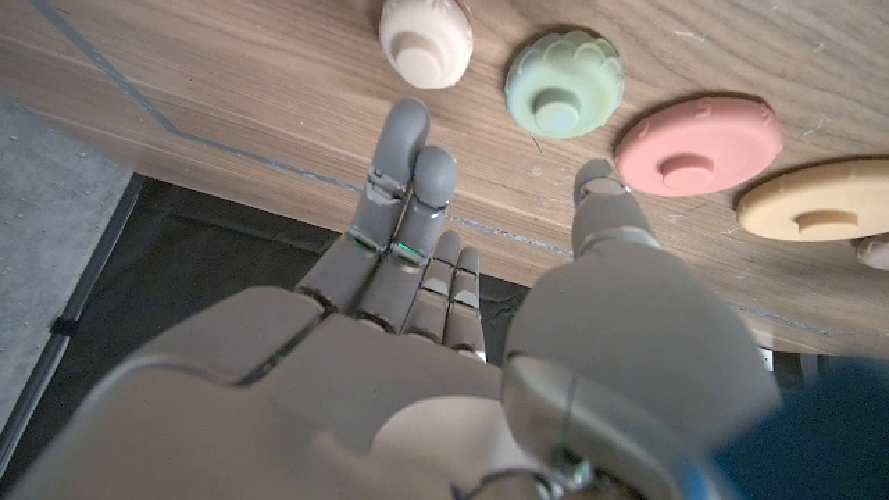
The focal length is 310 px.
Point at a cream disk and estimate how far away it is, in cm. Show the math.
Location: (427, 40)
Endpoints: (381, 45), (472, 45)
Size in the image = 472 - 381 = 91 px
Physical size ≈ 4.9 cm
Depth = focal length · physical size / size in the image = 310 · 4.9 / 91 = 16.7 cm
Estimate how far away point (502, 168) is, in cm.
28.4
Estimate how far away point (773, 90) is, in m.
0.161
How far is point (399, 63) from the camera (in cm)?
16.5
